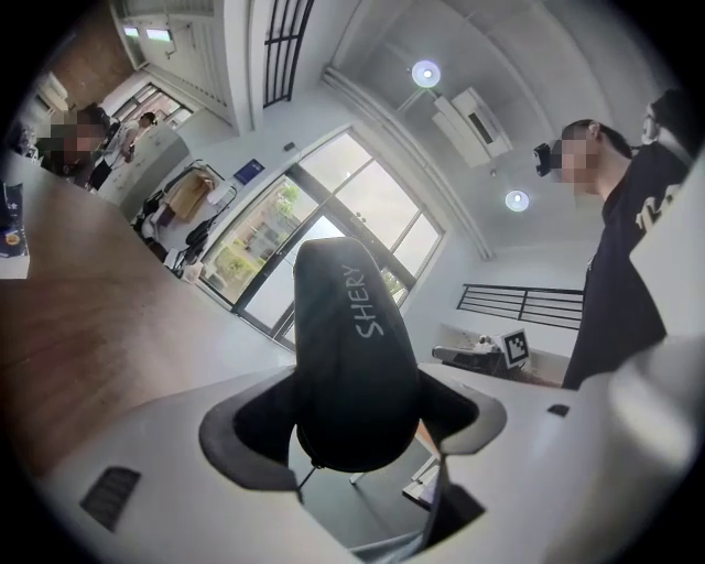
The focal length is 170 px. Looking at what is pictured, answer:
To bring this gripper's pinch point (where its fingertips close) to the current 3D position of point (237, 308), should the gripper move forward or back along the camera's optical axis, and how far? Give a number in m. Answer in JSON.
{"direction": "forward", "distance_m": 2.276}

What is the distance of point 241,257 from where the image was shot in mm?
2475

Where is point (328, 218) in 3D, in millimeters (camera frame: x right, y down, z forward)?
(-496, -1196, 2967)

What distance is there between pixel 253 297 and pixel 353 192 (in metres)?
2.722

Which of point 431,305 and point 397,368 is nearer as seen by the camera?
point 397,368

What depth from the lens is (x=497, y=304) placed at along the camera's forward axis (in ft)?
9.798

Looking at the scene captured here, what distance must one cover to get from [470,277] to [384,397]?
16.185ft

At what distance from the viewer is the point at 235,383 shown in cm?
8.1

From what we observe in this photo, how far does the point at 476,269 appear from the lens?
392.8 cm

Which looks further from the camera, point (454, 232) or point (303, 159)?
point (454, 232)

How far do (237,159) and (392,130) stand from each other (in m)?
3.021

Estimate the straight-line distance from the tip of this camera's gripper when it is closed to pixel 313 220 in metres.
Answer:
3.064

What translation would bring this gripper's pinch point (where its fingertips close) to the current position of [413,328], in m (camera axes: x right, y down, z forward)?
(1.207, 0.913, 3.203)

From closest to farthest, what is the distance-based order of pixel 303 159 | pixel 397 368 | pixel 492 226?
1. pixel 397 368
2. pixel 303 159
3. pixel 492 226

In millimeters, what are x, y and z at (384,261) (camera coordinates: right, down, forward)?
(604, -433, 3361)

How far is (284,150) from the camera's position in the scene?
2.310 m

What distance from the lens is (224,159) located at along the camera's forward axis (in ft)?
6.303

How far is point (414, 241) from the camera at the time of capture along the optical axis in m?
3.712

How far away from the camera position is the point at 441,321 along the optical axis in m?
3.622

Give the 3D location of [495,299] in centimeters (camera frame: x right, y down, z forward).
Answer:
(313.6, 36.8, 309.7)

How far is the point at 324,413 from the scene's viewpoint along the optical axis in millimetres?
78

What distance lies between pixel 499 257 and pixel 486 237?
0.693m

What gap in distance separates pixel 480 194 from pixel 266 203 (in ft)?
15.969

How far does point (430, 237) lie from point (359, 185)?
6.961 feet

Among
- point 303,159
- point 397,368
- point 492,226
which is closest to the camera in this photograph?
point 397,368

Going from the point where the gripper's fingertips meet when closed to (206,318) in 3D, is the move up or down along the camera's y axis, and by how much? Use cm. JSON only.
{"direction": "down", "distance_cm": 40.4}
